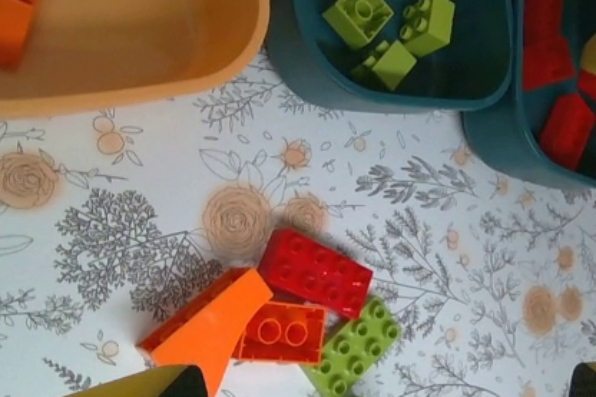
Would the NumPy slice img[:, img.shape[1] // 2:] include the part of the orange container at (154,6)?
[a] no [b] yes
[a]
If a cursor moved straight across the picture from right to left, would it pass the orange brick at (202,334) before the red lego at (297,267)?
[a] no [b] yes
[a]
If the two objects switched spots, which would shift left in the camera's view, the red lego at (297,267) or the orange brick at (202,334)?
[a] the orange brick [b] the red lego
[b]
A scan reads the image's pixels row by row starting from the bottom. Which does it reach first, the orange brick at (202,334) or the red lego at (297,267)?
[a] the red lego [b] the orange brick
[b]
